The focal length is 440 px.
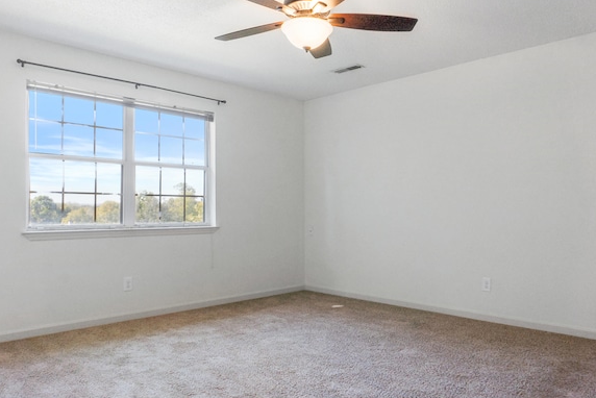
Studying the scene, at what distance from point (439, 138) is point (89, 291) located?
11.8ft

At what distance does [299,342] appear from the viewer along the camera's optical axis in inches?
134

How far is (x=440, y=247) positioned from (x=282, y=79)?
7.94ft

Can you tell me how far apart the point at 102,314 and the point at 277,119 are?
9.56ft

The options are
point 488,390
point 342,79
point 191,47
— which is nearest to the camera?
point 488,390

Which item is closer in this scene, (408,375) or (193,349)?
(408,375)

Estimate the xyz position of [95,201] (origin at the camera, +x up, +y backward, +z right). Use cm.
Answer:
(-2, -403, -184)

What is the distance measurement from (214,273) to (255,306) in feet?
1.92

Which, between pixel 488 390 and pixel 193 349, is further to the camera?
pixel 193 349

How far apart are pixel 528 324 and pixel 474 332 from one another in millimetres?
545

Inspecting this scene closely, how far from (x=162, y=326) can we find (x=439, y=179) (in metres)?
2.97

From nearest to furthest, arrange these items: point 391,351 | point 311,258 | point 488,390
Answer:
point 488,390 < point 391,351 < point 311,258

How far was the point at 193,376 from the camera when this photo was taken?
2.71 meters

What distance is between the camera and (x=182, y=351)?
3191 mm

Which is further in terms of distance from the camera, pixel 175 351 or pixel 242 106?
pixel 242 106

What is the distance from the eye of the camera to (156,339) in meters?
3.51

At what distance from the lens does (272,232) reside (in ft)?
17.6

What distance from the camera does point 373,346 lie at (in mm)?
3295

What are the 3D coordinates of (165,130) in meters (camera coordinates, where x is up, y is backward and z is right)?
(0.70, -4.51, -1.36)

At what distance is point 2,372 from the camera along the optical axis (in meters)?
2.79

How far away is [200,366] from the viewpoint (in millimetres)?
2894

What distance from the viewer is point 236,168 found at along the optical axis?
5.02 meters

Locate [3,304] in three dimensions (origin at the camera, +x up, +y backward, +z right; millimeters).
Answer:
(-816, -3444, -2273)
